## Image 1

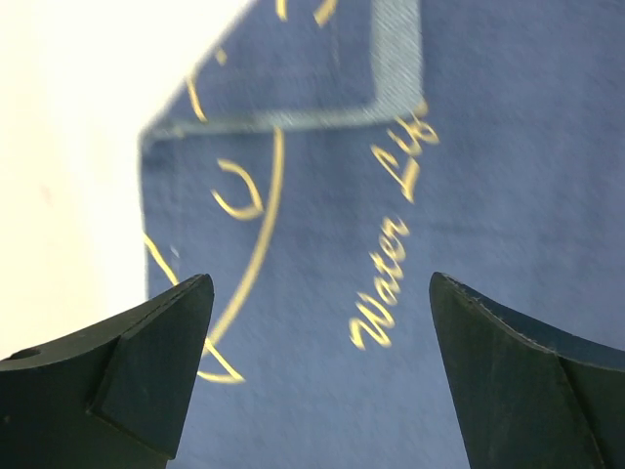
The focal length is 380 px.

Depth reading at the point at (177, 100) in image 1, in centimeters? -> 22.2 centimetres.
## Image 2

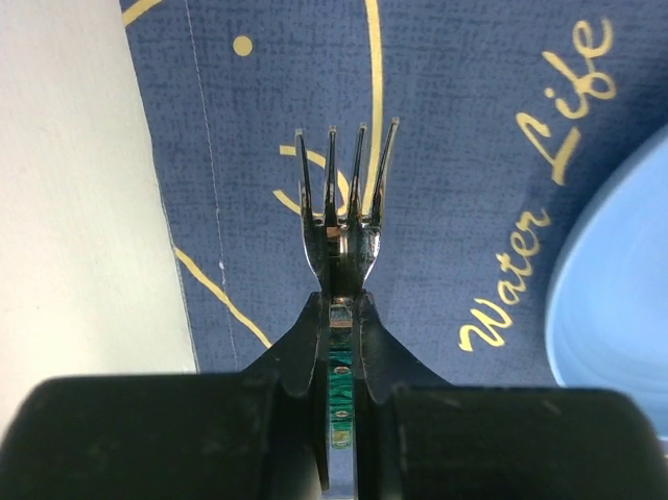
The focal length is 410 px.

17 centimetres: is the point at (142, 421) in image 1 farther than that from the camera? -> Nope.
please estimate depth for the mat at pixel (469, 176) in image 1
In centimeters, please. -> 21.3 centimetres.
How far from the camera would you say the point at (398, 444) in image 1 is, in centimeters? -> 25.7 centimetres.
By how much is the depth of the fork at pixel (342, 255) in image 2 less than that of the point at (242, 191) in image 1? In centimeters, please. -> 9.8 centimetres.
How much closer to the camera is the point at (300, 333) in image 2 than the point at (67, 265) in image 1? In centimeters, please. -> 15.4 centimetres.
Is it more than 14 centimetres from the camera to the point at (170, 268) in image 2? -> Yep.
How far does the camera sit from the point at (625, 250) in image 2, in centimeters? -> 17.8 centimetres.
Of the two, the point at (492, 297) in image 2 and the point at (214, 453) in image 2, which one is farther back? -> The point at (492, 297) in image 2.
